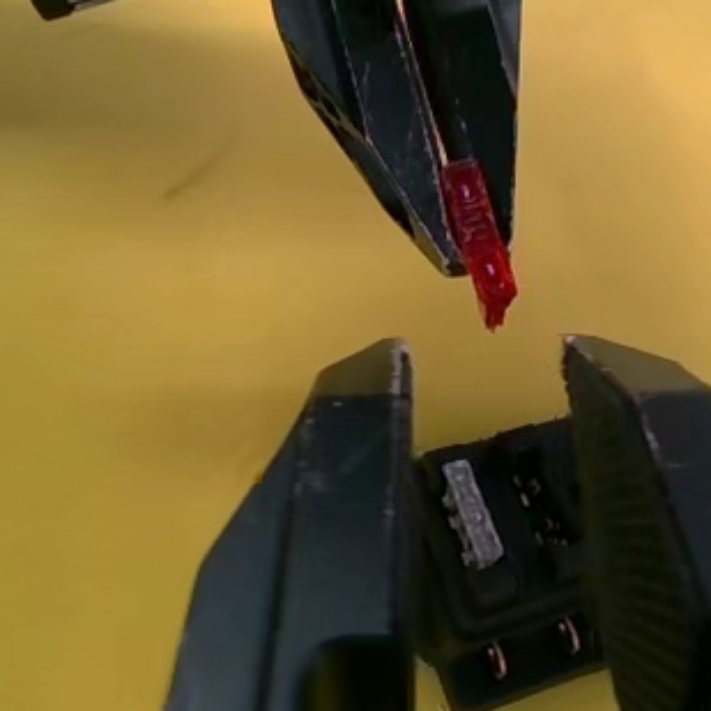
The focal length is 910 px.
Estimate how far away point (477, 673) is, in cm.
16.7
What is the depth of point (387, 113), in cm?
12.2
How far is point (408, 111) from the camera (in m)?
0.122
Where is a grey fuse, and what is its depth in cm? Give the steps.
Location: (472, 511)
Endpoints: (449, 462), (488, 566)
Size in pixels = √((488 − 449)² + (566 − 462)²) = 111 px
Physical size ≈ 1.9 cm
Distance from the camera = focal length × physical size / size in pixels = 910 × 1.9 / 111 = 15.6 cm
